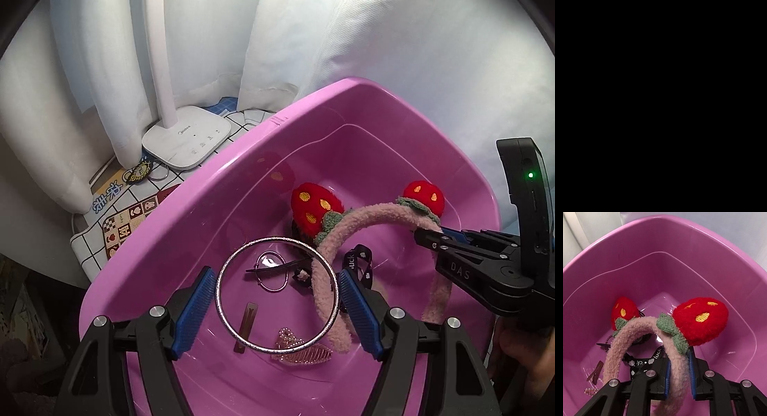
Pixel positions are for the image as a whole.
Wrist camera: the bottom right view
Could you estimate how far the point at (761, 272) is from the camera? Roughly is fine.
7 centimetres.
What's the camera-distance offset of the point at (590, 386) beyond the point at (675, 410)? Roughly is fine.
12 centimetres.
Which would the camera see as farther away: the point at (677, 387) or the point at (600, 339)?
The point at (600, 339).
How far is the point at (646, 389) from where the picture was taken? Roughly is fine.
6 centimetres.
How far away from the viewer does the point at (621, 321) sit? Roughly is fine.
16 centimetres.
